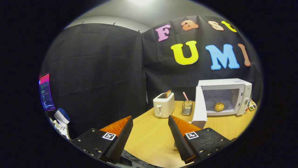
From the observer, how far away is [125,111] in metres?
0.778

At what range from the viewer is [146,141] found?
0.926 feet

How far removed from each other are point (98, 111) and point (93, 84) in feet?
0.952

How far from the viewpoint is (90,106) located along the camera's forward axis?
0.515 meters

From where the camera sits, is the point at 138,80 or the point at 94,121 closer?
the point at 94,121

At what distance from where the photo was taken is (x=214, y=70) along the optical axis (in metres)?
0.528

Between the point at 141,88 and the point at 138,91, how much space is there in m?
0.052

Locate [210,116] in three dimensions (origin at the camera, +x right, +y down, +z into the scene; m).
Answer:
(0.383, 0.212, 0.343)

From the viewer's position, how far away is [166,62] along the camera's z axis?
837 millimetres

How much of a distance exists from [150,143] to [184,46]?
0.979 m

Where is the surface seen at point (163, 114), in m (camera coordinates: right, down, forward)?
(0.081, 0.210, 0.477)

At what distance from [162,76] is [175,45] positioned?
474 mm

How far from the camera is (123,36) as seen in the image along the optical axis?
29.35 inches

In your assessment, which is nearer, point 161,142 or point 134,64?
point 161,142

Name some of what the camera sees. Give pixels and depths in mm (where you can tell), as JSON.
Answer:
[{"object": "toaster", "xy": [163, 107], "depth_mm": 462}, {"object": "wire holder", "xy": [187, 108]}, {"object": "pink stick", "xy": [185, 96]}, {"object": "table", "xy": [153, 137], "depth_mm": 310}, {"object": "food", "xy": [219, 106]}, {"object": "microwave", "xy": [224, 96]}]

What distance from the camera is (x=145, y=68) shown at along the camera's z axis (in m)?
1.023

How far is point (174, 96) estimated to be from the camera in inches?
33.45

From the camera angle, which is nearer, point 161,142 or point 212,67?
point 161,142
